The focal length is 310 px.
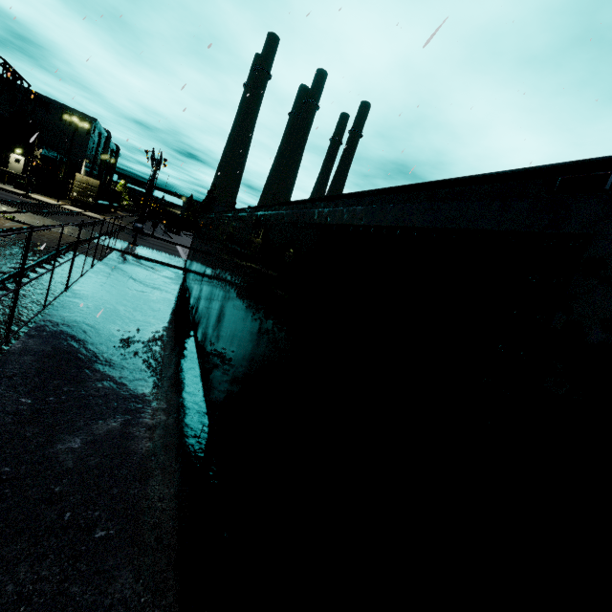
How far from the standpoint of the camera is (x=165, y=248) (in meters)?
31.7

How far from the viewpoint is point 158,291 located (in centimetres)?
1431

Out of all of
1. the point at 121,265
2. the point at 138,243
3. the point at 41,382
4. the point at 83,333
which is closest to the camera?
the point at 41,382

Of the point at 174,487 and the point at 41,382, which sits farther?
the point at 41,382

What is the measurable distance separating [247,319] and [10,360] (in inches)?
188

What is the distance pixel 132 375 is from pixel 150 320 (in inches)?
157

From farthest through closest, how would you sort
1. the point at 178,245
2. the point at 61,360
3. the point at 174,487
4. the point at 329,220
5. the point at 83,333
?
the point at 178,245 > the point at 83,333 > the point at 61,360 > the point at 174,487 > the point at 329,220

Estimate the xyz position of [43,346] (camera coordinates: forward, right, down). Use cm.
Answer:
(603, -517, 80)

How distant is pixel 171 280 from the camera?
17.7 metres

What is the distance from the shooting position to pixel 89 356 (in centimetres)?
658

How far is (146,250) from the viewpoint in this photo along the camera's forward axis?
2317cm

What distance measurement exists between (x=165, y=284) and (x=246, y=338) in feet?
47.8

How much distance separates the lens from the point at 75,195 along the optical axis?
38.5m

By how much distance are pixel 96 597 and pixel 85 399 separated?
335 cm

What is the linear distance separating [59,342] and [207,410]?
454cm

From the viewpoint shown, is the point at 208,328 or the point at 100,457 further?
the point at 208,328

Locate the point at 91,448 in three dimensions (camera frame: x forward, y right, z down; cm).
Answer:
(438, -307, 203)

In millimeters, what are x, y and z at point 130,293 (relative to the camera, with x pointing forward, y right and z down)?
(12172, -6980, -514)

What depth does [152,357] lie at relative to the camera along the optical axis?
304 inches

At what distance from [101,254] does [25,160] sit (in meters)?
45.9

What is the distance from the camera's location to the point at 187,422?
18.7ft

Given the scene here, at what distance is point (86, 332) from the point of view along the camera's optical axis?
7.22 metres

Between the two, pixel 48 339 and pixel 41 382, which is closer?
pixel 41 382
